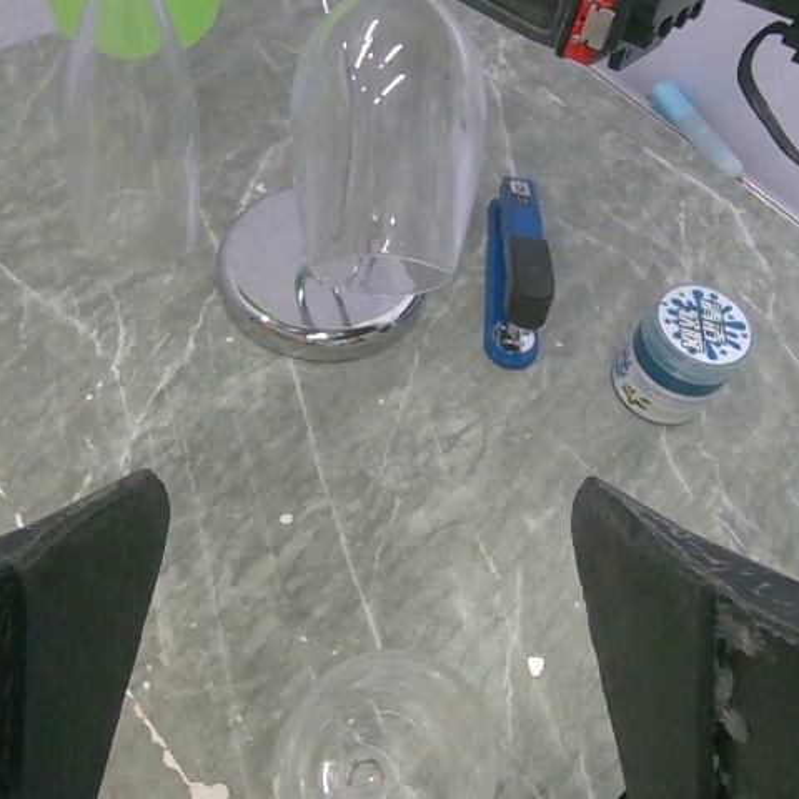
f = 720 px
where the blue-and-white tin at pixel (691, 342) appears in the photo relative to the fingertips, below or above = above
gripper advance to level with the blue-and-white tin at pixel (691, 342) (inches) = 9
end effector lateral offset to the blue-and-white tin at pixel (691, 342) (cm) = 18 to the right
